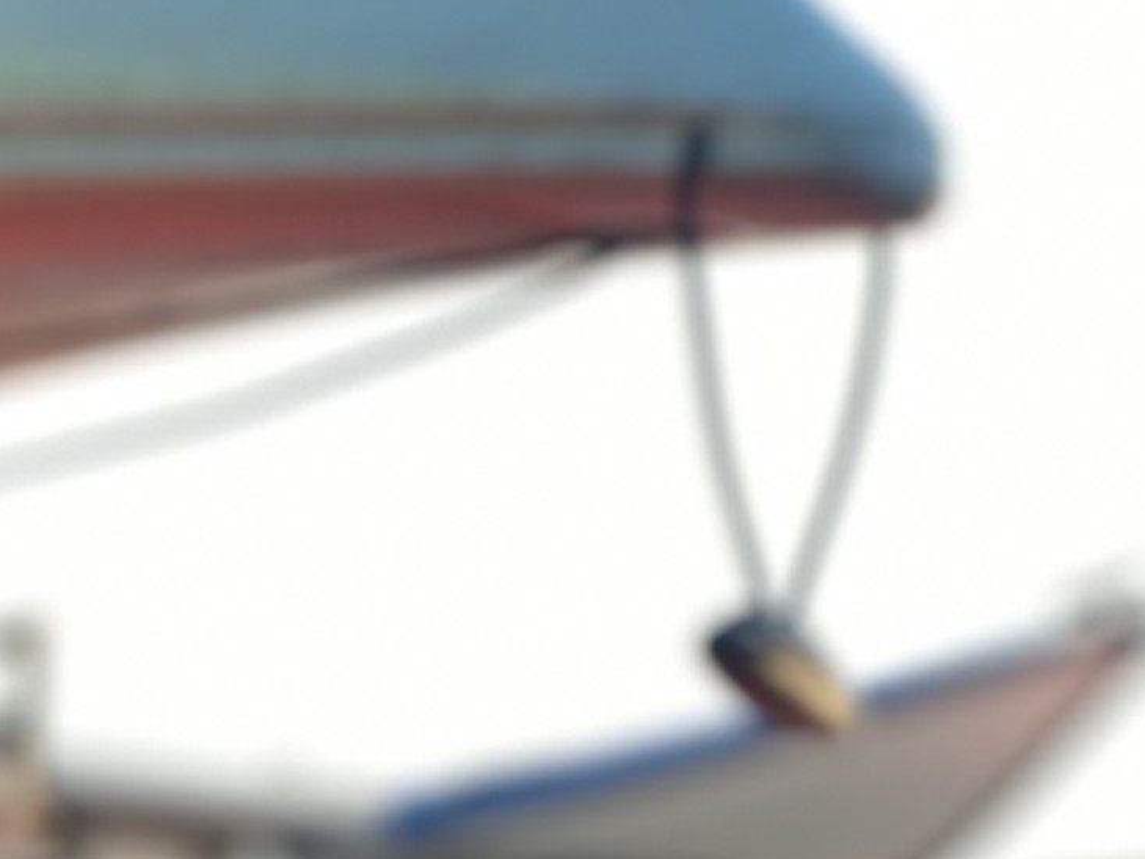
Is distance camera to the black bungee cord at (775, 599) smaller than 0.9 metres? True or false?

False.

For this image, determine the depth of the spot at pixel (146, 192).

1.90 metres.

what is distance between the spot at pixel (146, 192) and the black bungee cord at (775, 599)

0.32 metres.

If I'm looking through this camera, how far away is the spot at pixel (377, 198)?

1.88 metres.

